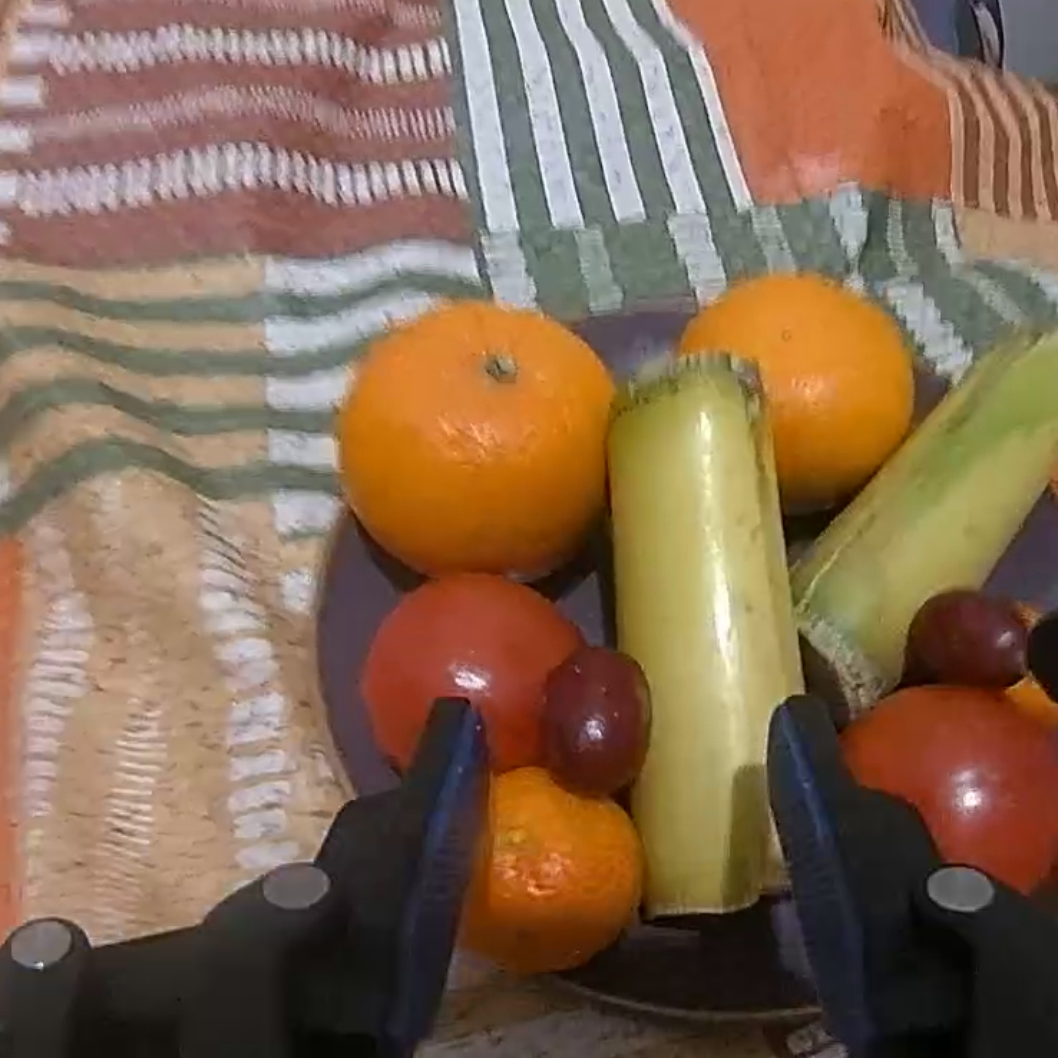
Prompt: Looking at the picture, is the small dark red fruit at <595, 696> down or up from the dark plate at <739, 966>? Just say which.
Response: up

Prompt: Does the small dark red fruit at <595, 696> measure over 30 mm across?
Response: no

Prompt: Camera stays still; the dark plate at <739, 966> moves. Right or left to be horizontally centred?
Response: left

